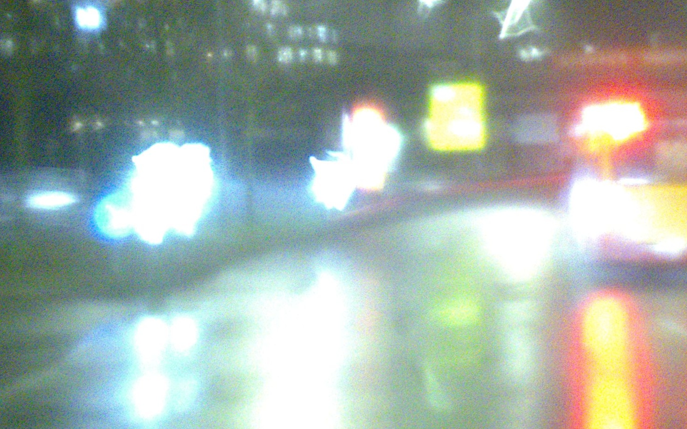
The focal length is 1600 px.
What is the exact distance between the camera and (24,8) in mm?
25253

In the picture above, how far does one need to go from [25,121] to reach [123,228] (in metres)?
2.32

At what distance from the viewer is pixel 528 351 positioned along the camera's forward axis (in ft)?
250

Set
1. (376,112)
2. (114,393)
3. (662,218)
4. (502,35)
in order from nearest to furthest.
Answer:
(114,393)
(662,218)
(376,112)
(502,35)

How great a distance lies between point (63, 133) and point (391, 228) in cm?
5305

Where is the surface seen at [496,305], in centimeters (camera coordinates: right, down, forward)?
(731, 430, 7653)

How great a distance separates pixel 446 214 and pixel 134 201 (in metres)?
52.7

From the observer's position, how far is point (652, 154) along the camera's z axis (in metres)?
28.3

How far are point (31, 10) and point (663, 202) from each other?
11.3 metres

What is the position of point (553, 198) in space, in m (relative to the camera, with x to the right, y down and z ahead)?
(9.97, -0.76, 76.37)

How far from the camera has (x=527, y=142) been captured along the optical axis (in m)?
76.4

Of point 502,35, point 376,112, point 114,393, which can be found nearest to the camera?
point 114,393

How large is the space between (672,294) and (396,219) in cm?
4896

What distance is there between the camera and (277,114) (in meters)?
48.5

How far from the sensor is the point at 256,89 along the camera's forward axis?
48725 millimetres

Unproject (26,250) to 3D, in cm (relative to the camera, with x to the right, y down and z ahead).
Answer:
(-505, 57, 2544)

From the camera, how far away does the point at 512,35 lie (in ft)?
250

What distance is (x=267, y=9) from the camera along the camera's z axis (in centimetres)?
3896

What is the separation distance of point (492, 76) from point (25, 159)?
5244 cm

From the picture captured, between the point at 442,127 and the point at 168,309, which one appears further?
the point at 442,127

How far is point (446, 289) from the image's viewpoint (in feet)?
253

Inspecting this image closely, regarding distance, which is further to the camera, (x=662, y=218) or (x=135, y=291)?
(x=662, y=218)

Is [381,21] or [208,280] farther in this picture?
[381,21]
